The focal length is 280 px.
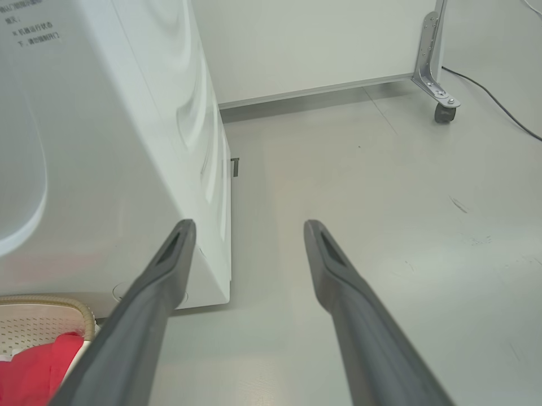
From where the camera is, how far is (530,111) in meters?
0.745

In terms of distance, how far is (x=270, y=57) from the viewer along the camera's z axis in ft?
2.425

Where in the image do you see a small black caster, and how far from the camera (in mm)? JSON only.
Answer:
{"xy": [444, 113], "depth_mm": 729}

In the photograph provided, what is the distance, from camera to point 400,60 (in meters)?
0.795

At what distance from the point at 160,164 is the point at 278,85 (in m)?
0.633

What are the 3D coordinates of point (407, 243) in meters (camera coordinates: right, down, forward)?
(0.233, 0.071, 0.499)

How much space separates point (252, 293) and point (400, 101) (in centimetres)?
72.3

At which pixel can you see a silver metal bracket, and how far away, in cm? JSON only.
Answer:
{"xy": [431, 45], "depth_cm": 78.3}

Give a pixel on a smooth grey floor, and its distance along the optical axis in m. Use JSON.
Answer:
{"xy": [413, 254], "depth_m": 0.482}

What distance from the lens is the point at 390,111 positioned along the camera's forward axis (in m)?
0.826

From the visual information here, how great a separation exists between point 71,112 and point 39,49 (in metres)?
0.043

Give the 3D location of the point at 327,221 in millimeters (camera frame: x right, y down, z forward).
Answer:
(108, 37, 554)

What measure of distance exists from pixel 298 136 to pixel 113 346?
77.4cm

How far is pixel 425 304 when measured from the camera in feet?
1.366

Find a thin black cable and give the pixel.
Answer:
[525, 129]

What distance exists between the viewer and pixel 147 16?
0.260m

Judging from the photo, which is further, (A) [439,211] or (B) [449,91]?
(B) [449,91]

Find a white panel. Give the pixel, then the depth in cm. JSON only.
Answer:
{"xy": [307, 39], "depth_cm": 72.4}

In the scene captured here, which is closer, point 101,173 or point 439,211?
point 101,173

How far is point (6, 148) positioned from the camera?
0.218 metres

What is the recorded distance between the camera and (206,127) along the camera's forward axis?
0.479m

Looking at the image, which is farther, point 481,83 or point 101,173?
point 481,83
